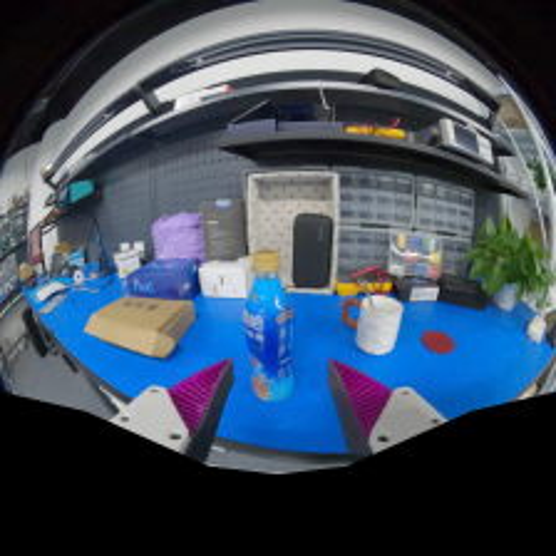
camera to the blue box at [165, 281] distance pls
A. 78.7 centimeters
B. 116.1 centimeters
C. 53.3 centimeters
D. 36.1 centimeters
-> C
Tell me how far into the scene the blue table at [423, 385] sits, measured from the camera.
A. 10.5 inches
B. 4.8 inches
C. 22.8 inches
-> A
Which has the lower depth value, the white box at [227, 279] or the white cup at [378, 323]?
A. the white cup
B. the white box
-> A
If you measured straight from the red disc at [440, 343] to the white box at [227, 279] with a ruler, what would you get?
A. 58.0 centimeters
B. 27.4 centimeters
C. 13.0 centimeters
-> A
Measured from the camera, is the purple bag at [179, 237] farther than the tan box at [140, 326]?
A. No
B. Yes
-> B
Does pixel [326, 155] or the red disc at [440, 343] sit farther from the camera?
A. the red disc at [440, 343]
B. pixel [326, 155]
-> B
